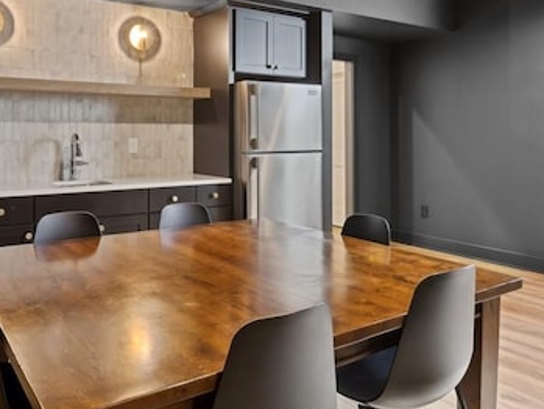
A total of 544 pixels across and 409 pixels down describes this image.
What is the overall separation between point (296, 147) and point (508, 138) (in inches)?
83.3

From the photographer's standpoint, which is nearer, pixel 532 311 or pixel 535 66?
pixel 532 311

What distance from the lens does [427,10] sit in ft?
17.0

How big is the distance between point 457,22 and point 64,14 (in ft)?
12.4

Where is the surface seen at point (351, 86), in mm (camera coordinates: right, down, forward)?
(875, -1308, 5955)

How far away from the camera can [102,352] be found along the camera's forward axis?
1.19m

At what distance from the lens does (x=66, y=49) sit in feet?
13.0

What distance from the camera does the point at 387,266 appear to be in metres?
1.97

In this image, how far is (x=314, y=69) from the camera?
461 cm

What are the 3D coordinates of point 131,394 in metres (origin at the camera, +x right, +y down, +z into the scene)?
(-0.26, 0.35, 1.01)

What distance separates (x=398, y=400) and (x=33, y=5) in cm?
364

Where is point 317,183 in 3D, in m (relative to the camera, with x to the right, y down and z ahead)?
(0.38, -0.19, 4.62)

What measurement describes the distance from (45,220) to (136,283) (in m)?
0.99

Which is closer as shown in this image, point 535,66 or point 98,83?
point 98,83

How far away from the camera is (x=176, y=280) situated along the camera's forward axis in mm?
1766

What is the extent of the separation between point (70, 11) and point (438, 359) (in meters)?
3.64

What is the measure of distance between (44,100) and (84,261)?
2356 mm

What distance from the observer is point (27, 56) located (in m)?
3.79

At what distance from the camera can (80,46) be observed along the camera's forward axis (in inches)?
158

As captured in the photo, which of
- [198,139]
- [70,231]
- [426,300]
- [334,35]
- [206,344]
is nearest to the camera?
[206,344]

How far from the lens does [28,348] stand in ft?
3.92

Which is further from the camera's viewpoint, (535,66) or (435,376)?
(535,66)

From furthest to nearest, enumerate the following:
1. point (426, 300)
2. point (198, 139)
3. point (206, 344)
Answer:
point (198, 139) → point (426, 300) → point (206, 344)
